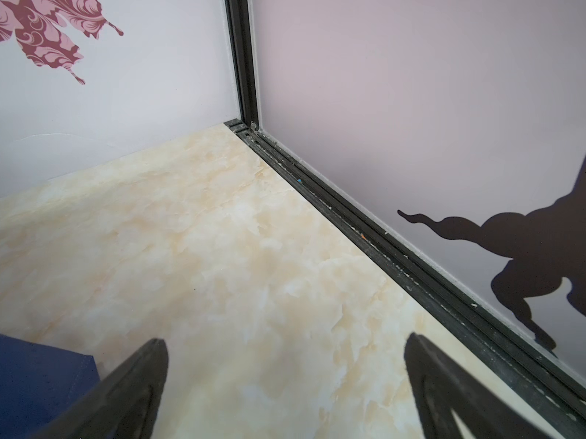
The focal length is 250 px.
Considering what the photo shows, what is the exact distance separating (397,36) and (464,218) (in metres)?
0.187

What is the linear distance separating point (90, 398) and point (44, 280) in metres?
0.294

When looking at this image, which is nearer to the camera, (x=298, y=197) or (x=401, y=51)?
(x=401, y=51)

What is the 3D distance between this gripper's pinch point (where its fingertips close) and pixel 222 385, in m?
0.140

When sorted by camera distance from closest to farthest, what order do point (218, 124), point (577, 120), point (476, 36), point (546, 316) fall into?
point (577, 120), point (476, 36), point (546, 316), point (218, 124)

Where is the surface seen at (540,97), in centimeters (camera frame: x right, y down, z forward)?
(18.1, -8.4, 18.4)

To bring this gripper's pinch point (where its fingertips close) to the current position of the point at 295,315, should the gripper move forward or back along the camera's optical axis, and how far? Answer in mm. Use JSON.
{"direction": "forward", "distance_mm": 140}

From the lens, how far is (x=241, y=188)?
1.188 feet

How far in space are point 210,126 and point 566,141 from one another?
20.53 inches

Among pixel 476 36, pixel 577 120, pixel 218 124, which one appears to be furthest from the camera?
pixel 218 124

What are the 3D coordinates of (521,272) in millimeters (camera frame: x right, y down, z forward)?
(218, 47, 245)

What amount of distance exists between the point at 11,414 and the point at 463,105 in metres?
0.369

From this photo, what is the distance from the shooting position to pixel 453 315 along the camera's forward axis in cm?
25.5

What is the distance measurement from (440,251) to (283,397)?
237 millimetres

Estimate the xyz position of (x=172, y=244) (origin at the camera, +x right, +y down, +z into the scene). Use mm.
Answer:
(-145, 27, 293)

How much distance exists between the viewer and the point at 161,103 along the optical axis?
1.453 ft

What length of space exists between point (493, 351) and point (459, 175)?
0.156 m

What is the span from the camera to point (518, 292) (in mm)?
255

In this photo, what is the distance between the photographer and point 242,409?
0.625ft

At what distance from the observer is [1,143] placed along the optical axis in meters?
0.347

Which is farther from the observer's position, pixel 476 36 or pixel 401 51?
pixel 401 51

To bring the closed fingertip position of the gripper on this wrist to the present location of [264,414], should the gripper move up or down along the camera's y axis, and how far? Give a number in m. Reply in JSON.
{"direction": "down", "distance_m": 0.089}

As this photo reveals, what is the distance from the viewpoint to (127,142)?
44.4 cm

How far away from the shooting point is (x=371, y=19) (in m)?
0.258

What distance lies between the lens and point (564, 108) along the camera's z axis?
0.177m

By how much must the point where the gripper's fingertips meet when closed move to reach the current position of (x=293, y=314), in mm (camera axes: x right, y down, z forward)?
(2, 36, 141)

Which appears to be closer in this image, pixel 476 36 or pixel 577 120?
pixel 577 120
